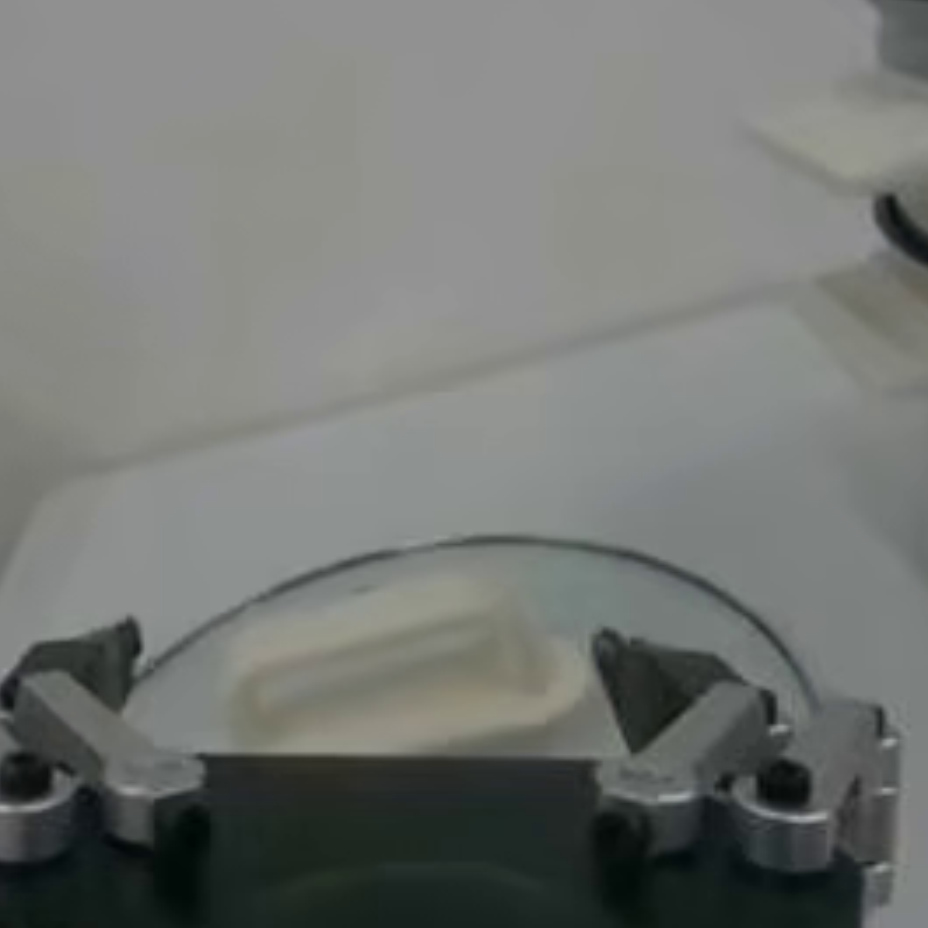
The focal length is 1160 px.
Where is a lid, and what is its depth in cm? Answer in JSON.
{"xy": [418, 649], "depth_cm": 37.0}
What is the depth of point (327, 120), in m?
0.648
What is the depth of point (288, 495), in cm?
62.3
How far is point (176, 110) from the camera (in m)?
0.649
